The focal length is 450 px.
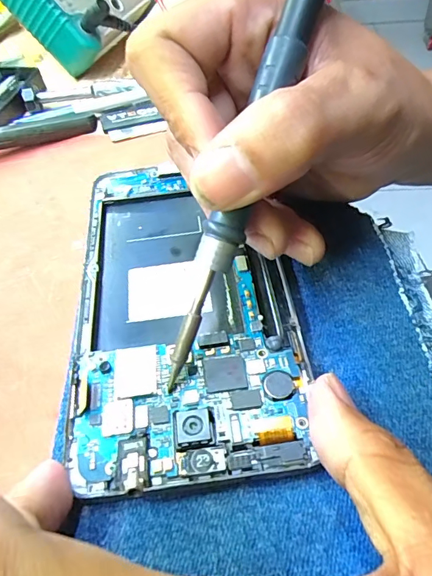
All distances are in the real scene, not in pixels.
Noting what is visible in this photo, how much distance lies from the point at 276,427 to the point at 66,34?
290mm

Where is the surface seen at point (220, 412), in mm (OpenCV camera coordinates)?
(1, 38, 135)

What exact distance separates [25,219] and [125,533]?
15.3 cm

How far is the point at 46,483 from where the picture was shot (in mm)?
115

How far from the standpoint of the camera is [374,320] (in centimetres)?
15.8

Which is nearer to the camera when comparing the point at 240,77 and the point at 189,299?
the point at 240,77

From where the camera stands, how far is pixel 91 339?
157mm

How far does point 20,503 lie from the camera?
106 mm

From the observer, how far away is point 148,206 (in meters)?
0.20

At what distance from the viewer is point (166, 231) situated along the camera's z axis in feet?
0.63

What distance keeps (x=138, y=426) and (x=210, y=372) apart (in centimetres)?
2.8

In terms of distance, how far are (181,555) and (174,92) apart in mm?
128

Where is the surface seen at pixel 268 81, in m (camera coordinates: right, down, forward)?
(0.015, -0.060, 0.129)

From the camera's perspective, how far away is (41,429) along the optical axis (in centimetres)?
14.6

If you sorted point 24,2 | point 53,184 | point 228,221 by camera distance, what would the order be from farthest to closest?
point 24,2, point 53,184, point 228,221

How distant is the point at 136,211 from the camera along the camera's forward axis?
20.3cm

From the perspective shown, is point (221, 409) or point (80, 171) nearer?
point (221, 409)

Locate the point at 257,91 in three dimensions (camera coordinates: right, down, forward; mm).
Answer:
(12, -58, 131)

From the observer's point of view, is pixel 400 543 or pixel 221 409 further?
pixel 221 409

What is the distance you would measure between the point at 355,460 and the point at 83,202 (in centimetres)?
17.2

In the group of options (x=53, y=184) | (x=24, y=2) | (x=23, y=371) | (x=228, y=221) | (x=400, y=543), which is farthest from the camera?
(x=24, y=2)

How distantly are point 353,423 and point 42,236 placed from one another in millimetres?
160

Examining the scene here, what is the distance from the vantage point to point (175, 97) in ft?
0.43
